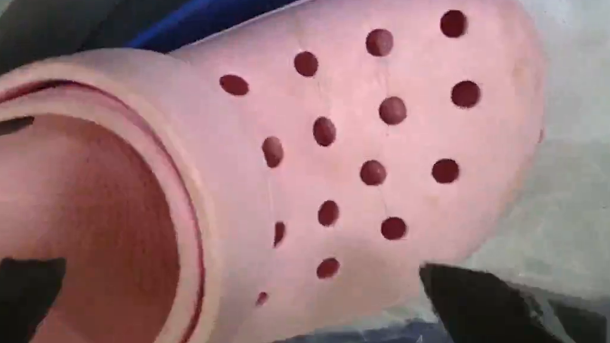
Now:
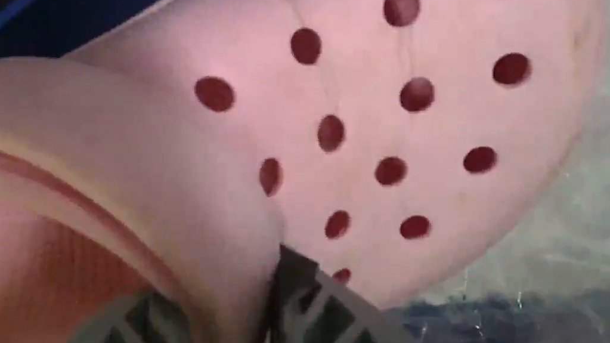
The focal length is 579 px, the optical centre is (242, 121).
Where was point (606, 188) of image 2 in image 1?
[563, 213]
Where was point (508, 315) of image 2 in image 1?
hidden
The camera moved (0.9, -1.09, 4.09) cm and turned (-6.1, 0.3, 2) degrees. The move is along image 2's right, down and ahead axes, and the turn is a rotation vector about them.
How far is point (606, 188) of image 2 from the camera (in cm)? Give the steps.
In image 1: (563, 213)
Lens distortion: too large to triangulate
Estimated depth ≈ 14.9 cm
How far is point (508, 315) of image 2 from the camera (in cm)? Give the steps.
In image 1: hidden, so can't triangulate
Estimated depth ≈ 17.1 cm
